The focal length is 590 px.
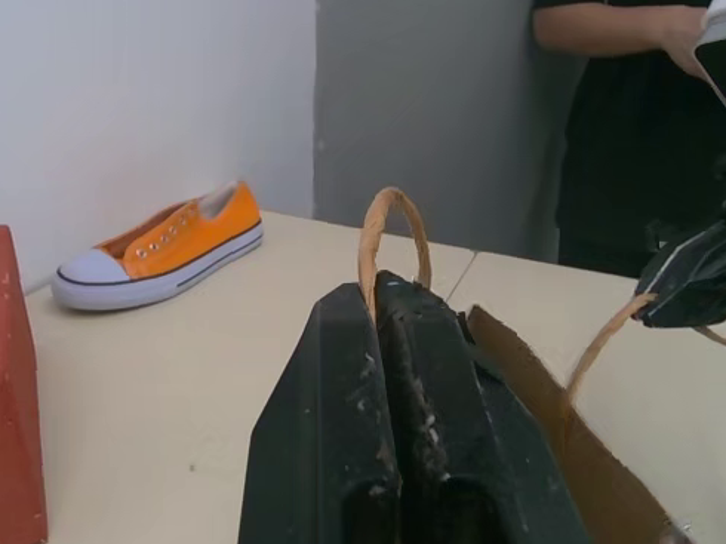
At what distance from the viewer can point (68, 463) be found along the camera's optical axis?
1.204ft

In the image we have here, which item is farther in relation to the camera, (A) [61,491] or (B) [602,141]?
(B) [602,141]

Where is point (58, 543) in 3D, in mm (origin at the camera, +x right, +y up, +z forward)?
(-169, -151, 319)

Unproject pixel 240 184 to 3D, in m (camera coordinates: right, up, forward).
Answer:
(-0.149, 0.107, 0.708)

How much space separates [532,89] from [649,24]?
191mm

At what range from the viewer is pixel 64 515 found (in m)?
0.334

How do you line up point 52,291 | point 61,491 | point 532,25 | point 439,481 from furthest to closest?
point 532,25 > point 52,291 > point 61,491 > point 439,481

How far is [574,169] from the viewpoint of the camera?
97.6 cm

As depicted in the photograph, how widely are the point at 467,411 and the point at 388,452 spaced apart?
10 millimetres

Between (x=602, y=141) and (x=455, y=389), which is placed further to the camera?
(x=602, y=141)

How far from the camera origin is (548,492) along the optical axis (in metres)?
0.060

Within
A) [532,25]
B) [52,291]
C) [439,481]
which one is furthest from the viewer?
[532,25]

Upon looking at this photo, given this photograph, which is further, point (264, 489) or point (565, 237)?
point (565, 237)

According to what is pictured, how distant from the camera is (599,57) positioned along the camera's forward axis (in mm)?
901

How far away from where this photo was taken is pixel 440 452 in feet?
0.193

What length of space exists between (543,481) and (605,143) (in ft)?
3.143

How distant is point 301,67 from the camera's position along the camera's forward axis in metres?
0.949

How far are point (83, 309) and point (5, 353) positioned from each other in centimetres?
26.3

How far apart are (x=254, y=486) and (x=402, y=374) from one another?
2.0cm

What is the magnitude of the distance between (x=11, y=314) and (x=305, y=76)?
28.86 inches

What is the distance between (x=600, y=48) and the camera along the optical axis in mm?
875

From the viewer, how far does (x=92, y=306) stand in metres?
0.523

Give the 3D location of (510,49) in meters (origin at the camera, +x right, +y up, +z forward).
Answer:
(0.235, 0.355, 0.939)
